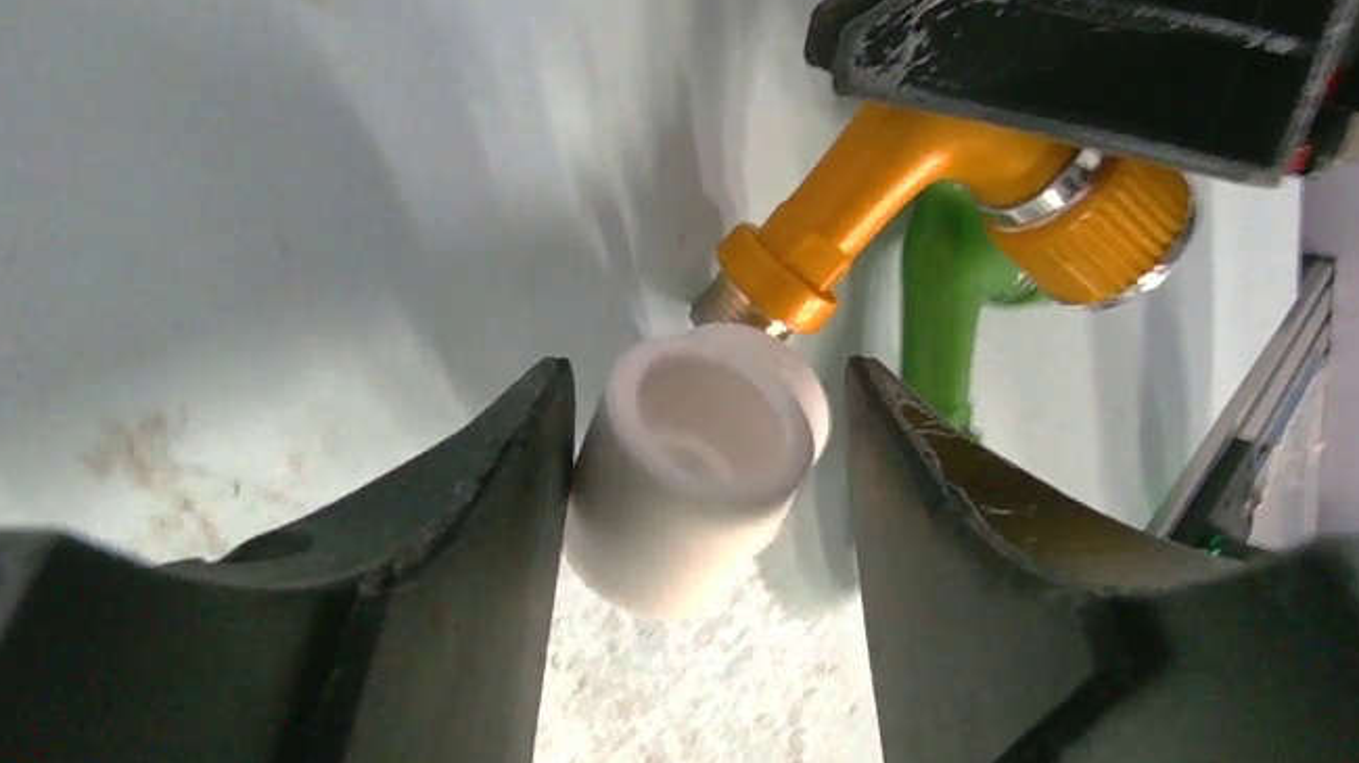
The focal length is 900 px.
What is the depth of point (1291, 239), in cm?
56.0
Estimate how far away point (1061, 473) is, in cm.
35.2
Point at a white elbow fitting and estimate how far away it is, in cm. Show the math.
Pixel: (709, 429)
Edges: (619, 605), (757, 330)
Size in pixels = √((757 − 619)² + (605 − 330)²) = 308 px
Real size ≈ 4.7 cm
Distance from the camera = focal length × real size / size in pixels = 900 × 4.7 / 308 = 13.7 cm
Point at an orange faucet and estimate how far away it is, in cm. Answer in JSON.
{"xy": [1086, 214], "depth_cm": 17.5}
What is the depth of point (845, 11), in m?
0.18
